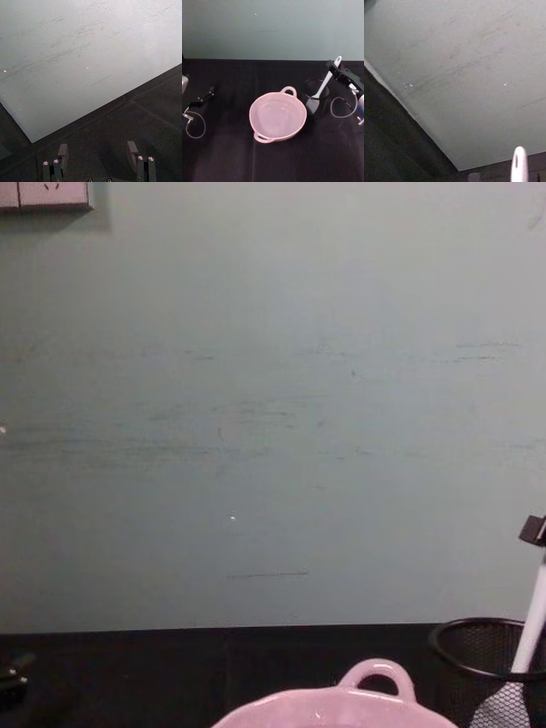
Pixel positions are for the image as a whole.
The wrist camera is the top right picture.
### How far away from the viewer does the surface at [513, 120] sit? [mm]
approx. 812 mm

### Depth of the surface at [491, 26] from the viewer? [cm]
approx. 67.1 cm

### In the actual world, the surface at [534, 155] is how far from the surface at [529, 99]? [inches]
approx. 13.2 in

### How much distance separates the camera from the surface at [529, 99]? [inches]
approx. 29.2 in

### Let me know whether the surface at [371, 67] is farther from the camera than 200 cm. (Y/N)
N

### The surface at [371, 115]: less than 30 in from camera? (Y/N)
N

